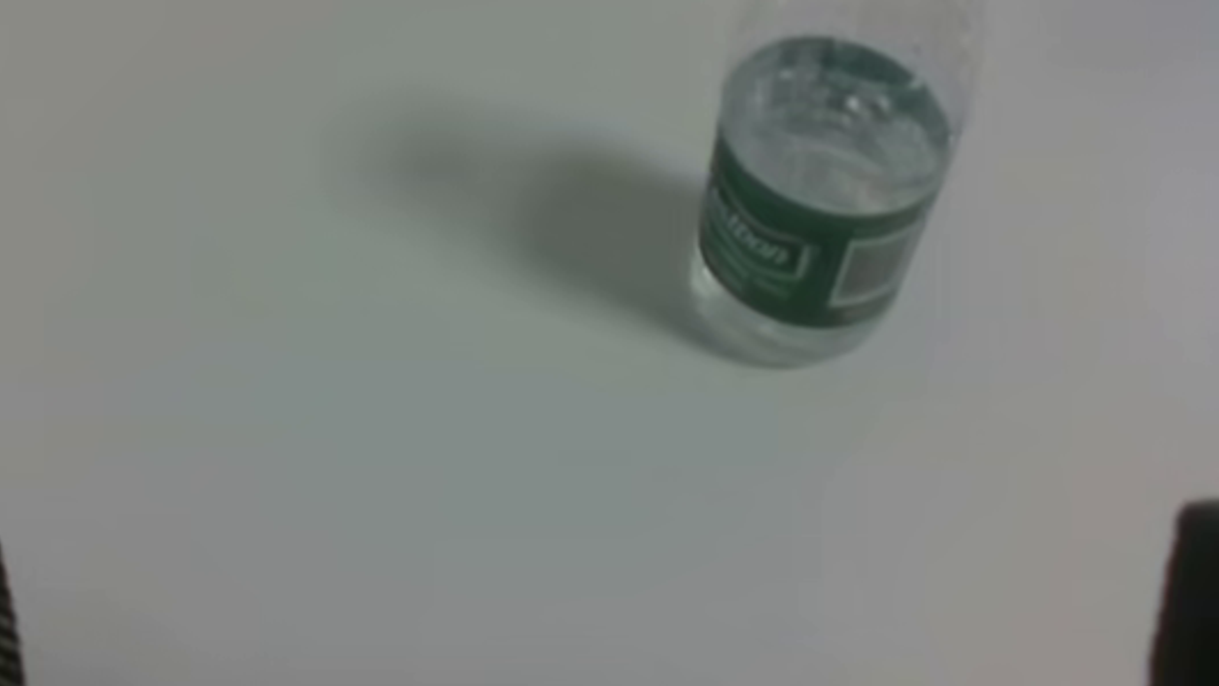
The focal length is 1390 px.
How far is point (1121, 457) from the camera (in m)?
0.387
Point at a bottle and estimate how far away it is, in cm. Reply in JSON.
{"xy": [848, 86], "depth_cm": 33.6}
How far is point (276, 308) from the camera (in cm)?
43.2
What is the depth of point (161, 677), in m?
0.356
